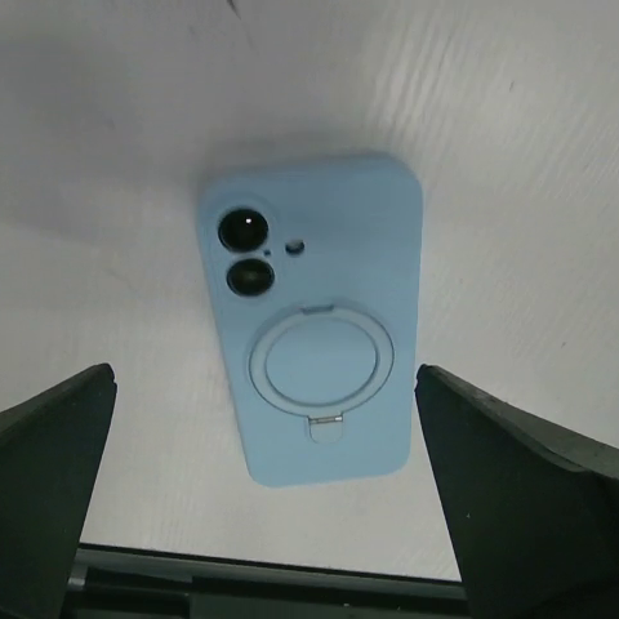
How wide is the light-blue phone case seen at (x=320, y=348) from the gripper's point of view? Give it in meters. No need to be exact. 0.07 m.
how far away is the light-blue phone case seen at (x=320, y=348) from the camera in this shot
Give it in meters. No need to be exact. 0.19 m.
